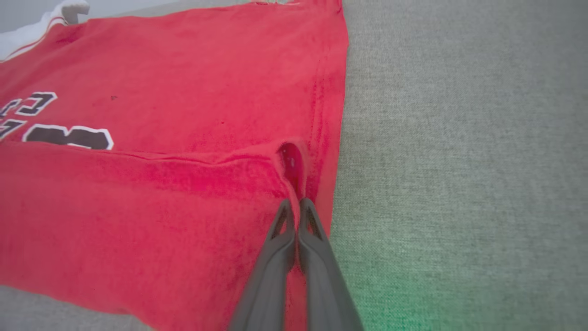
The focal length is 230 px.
So how far is the spot at (383, 139) from the spot at (460, 42)?
(A) 5.9 centimetres (B) 10.4 centimetres
-> B
The spot at (366, 131) — depth?
(A) 21.1 centimetres (B) 13.0 centimetres
-> B
Looking at this photo, what's the depth of the spot at (460, 42)?
(A) 8.2 centimetres (B) 15.6 centimetres (C) 30.0 centimetres
-> B
I want to know how far the spot at (300, 93) is from the camera.
(A) 3.1 centimetres (B) 13.8 centimetres (C) 1.4 centimetres (D) 6.5 centimetres
-> B
am i right that the spot at (320, 126) is further from camera than the spot at (205, 275)
(A) No (B) Yes
-> B
which of the spot at (379, 263) and the spot at (383, 139) does the camera see from farther away
(A) the spot at (383, 139) (B) the spot at (379, 263)
-> A
